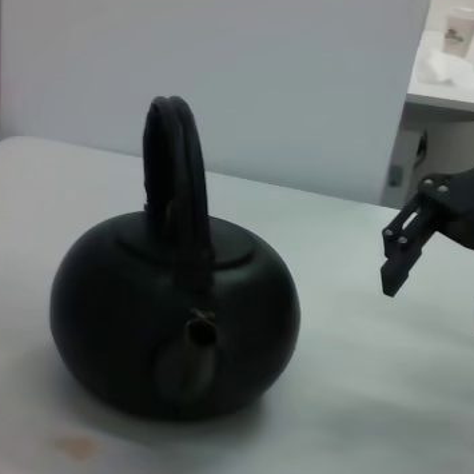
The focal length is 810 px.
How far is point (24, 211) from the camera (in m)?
0.657
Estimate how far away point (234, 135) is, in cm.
80.9
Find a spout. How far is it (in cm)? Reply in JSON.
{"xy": [187, 361], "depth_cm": 34.0}
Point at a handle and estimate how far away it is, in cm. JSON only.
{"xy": [175, 180], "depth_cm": 36.8}
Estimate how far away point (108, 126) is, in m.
0.823
